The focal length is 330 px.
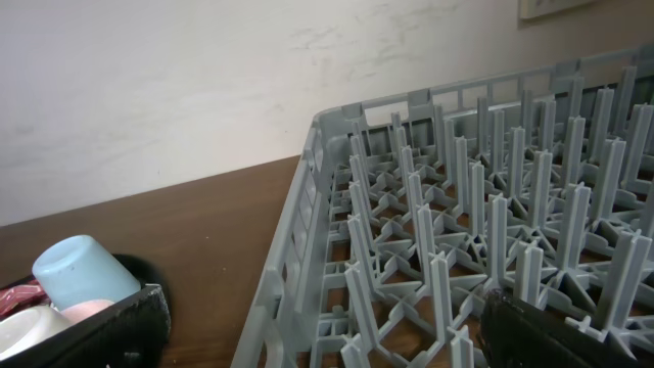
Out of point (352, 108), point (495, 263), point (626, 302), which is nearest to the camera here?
point (626, 302)

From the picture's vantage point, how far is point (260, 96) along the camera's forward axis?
580mm

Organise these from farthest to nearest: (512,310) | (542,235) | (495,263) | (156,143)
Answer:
(156,143) > (542,235) > (495,263) > (512,310)

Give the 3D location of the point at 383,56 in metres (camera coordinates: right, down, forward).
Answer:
(0.100, -0.210, 0.553)

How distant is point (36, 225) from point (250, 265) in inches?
21.81

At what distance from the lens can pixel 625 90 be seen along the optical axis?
1.314 feet

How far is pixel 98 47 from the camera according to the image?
0.541m

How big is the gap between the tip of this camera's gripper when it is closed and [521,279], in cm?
18.8

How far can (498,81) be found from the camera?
45.3cm

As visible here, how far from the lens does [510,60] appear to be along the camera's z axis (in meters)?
0.556

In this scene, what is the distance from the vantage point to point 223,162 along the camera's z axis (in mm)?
636

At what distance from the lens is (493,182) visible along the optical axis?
401mm

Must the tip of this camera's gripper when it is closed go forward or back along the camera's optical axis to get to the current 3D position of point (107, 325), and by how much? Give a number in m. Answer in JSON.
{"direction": "back", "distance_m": 0.025}

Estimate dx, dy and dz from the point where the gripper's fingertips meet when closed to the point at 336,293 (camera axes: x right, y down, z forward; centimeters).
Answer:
(1.2, 6.7, 20.9)

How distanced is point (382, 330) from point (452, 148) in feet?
0.859

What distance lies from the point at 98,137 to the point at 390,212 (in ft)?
1.826

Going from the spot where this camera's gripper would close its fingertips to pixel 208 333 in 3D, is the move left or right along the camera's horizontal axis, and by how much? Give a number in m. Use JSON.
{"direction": "left", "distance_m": 0.110}

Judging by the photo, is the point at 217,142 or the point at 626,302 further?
the point at 217,142

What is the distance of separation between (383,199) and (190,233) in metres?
0.285

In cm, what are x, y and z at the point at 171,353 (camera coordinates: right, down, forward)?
(-14.3, 15.9, 30.7)

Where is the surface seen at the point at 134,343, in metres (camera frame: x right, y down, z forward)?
(-0.046, 0.039, 0.079)

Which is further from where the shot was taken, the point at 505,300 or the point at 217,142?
the point at 217,142

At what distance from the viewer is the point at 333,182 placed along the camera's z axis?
473 millimetres

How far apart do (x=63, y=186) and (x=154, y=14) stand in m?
0.396

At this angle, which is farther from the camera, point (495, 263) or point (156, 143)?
point (156, 143)

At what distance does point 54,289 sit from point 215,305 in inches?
6.30

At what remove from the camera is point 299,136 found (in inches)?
24.21
